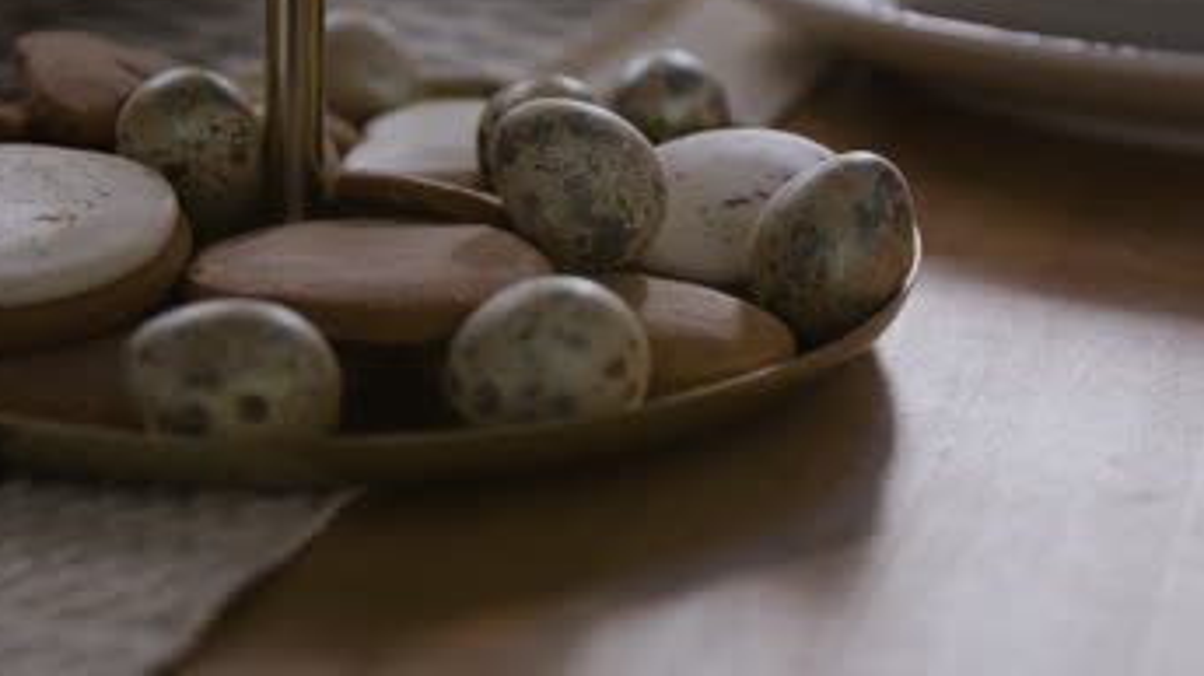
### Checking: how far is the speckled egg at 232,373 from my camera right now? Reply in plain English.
Close to 39.3cm.

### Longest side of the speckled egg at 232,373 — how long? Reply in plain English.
Probably 3.2cm.

